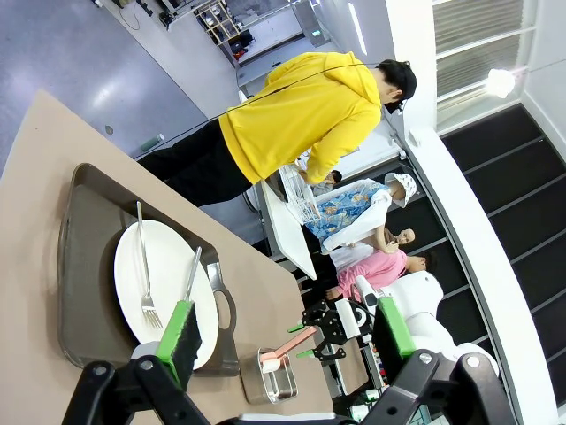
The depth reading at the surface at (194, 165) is one hundred thirty-two centimetres.
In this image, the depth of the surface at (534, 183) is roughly three hundred ten centimetres.
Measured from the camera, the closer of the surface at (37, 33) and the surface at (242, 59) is the surface at (37, 33).
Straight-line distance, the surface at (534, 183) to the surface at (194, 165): three hundred ninety-four centimetres.
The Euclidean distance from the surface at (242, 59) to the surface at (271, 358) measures five hundred seventy-four centimetres.
